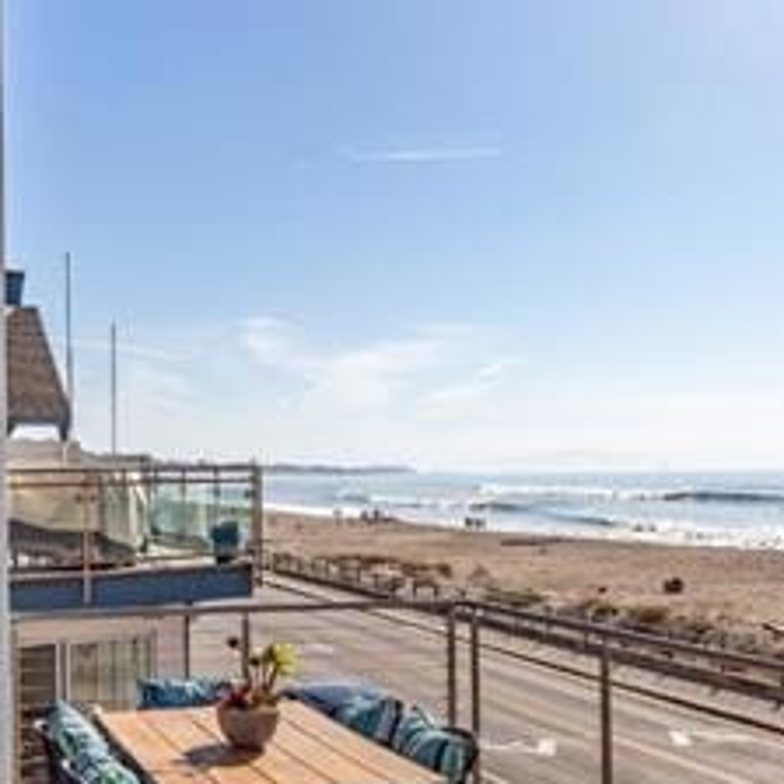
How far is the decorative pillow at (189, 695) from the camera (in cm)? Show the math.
Edges: (138, 688), (229, 688)
Actual span: about 35.8 cm
Span in pixels = 229 - 138 = 91 px
Focal length: about 1240 px
Depth = focal length * actual span / span in pixels = 1240 * 35.8 / 91 = 487.8 cm
